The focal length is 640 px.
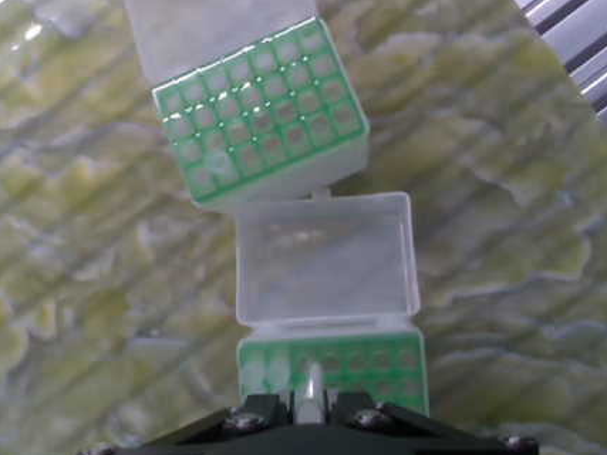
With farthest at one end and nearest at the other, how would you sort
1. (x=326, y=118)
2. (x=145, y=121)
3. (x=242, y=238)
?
(x=145, y=121), (x=242, y=238), (x=326, y=118)

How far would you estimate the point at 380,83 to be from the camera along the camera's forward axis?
544mm

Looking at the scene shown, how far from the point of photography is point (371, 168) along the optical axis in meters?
0.549

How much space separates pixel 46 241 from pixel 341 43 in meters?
0.310

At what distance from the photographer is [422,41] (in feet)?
1.769

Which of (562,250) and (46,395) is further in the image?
(46,395)

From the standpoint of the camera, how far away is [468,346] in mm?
551

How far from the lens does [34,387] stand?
0.582m

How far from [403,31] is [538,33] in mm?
112

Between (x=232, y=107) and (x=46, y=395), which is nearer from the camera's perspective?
(x=232, y=107)

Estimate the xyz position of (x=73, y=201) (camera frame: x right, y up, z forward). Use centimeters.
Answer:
(-20.2, 2.3, 57.0)

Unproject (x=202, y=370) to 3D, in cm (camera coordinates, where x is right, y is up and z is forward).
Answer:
(-8.9, -12.6, 57.0)

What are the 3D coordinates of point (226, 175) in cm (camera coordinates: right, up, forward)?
(-5.0, 3.4, 41.9)

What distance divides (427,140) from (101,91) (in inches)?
11.18

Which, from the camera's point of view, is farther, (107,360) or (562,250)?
(107,360)

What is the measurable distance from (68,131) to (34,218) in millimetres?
82

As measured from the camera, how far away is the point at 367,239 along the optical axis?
1.800 ft

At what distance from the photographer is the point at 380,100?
545mm

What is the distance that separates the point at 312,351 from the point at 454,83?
262mm

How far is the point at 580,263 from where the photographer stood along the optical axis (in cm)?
54.0

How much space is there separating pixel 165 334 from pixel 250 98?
9.84 inches

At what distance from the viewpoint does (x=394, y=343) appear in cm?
42.6

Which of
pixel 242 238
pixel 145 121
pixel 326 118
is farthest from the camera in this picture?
pixel 145 121
